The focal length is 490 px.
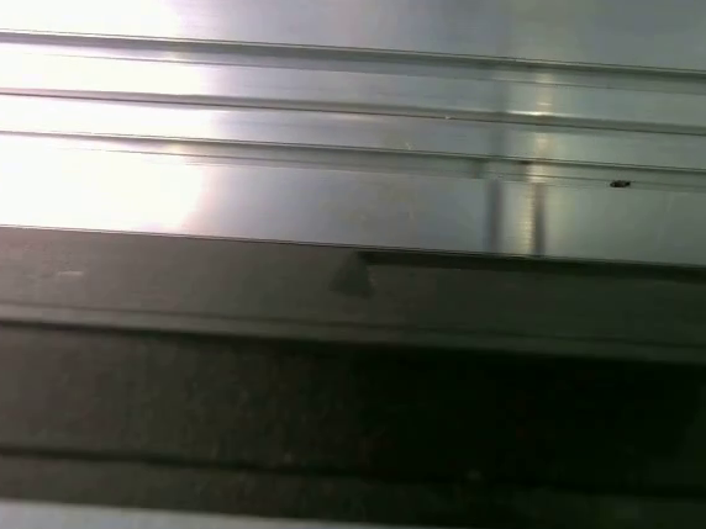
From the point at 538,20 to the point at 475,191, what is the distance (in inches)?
2.91

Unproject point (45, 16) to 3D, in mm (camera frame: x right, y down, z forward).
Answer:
(-128, -103, 200)

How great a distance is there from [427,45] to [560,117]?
64 millimetres

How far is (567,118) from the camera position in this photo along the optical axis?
0.205 m

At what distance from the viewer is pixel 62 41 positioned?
202mm

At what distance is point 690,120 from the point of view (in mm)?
204

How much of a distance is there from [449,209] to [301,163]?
6.7 cm

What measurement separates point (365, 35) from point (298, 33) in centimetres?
2.8

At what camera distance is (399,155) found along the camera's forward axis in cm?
20.9

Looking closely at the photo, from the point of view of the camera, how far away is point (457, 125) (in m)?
0.206

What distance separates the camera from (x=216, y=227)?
212 millimetres

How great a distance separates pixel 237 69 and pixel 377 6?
6.3 cm

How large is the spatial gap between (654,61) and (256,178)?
0.571 ft

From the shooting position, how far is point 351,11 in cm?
19.8

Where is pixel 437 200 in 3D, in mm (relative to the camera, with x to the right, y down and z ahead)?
(36, -28, 211)

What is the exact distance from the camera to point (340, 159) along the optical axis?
209 millimetres

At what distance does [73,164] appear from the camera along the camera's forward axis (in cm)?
21.1

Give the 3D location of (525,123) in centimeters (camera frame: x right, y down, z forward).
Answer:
(7.3, -6.0, 20.6)
